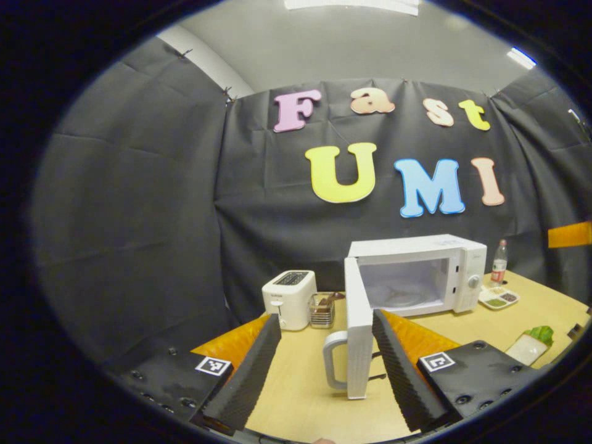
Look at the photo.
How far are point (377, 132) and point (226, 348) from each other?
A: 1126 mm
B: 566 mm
A
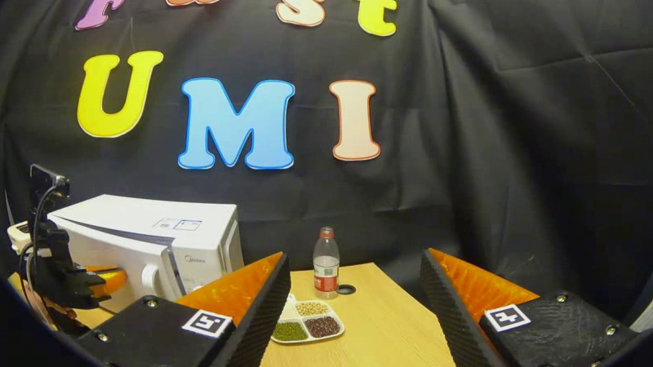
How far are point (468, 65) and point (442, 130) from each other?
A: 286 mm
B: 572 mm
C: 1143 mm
A
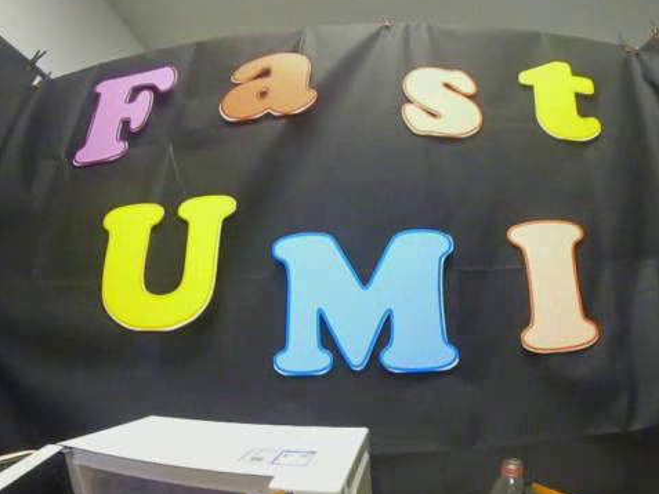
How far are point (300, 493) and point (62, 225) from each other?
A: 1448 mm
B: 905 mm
B
